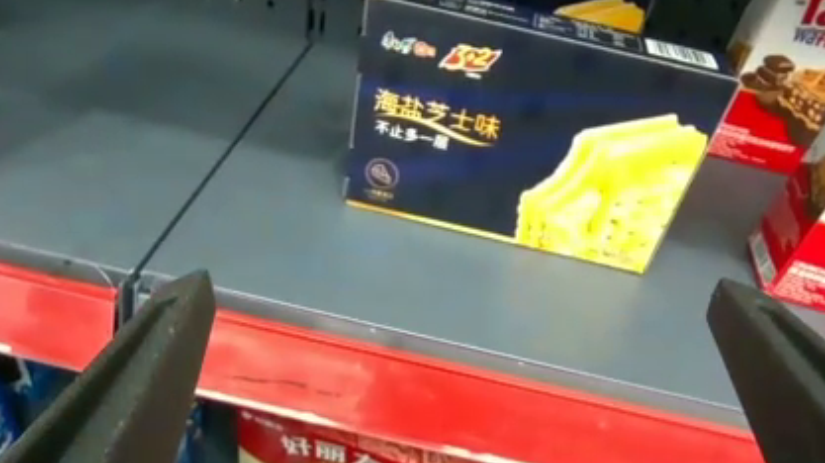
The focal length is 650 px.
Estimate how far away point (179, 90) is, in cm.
39.2
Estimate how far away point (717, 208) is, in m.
0.410
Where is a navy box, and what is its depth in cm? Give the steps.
Location: (535, 117)
Opposite edges: (358, 86), (695, 167)
Size in the image = sqrt((695 - 358)^2 + (167 - 86)^2) = 347 px
True size ≈ 16.6 cm
Depth = focal length * true size / size in the image = 650 * 16.6 / 347 = 31.1 cm
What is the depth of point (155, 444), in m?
0.093
